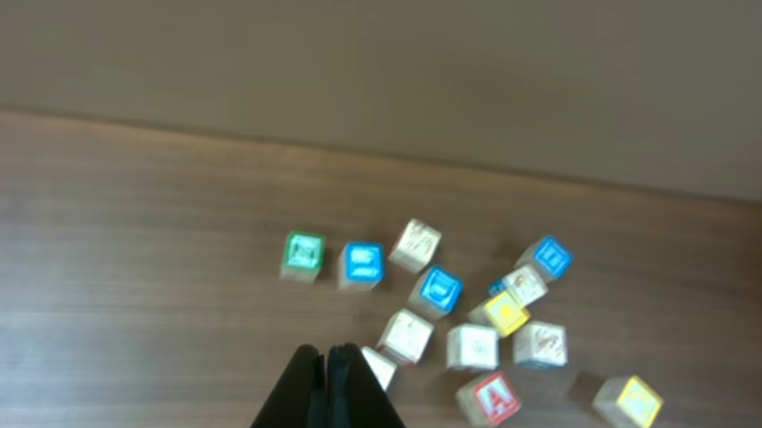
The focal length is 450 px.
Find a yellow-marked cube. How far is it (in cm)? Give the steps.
Location: (501, 313)
Edge pixels: (484, 302), (514, 331)
Apparent size = sqrt((514 - 484)**2 + (331 - 302)**2) = 42 px
Real size ~ 3.3 cm
Depth = focal length * real size / apparent size = 450 * 3.3 / 42 = 35.4 cm
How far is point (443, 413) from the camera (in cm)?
36.4
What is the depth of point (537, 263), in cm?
40.4
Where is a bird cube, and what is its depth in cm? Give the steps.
Location: (489, 402)
Edge pixels: (465, 415), (511, 387)
Apparent size = sqrt((511 - 465)**2 + (415 - 387)**2) = 54 px
Real size ~ 4.3 cm
Depth = focal length * real size / apparent size = 450 * 4.3 / 54 = 35.8 cm
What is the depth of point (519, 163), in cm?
46.3
